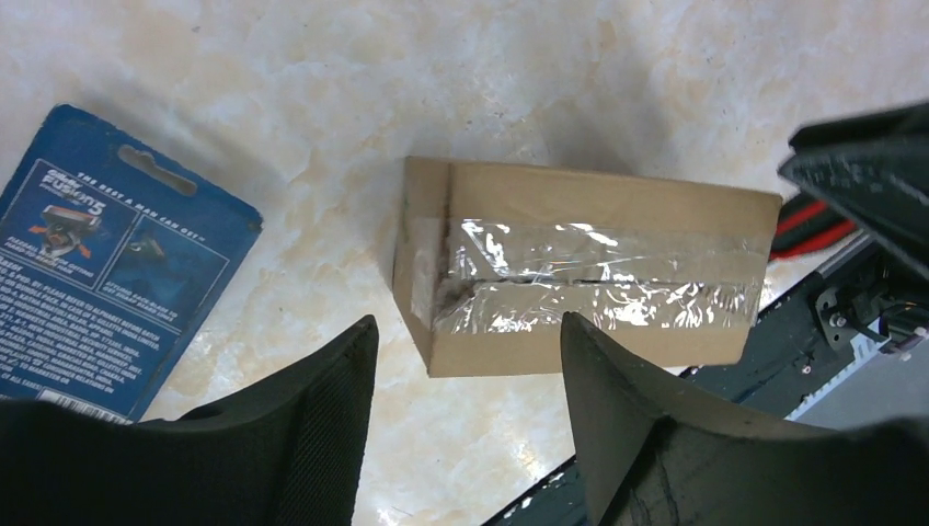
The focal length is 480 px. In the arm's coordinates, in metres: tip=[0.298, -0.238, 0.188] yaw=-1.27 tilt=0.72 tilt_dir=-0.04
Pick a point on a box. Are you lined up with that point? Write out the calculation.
Box: at (530, 241)
Going straight down, the gripper lands at: (439, 287)
Gap right in the picture ~ 0.039 m
Gap up in the picture ~ 0.017 m
Picture right, in the arm's axes = (cos(yaw), sin(yaw)) = (cos(-1.27), sin(-1.27)) = (0.296, -0.955)
Picture up, in the arm's axes = (-sin(yaw), cos(yaw)) = (0.955, 0.296)
Move = gap right * picture right + gap up * picture up = 0.039 * (0.296, -0.955) + 0.017 * (0.955, 0.296) = (0.028, -0.032) m
Target = tip + move = (0.298, -0.238) + (0.028, -0.032) = (0.326, -0.270) m
Length of the move = sqrt(0.028**2 + (-0.032)**2) = 0.043 m
Lined up (within 0.02 m)? 0.043 >= 0.02, so no
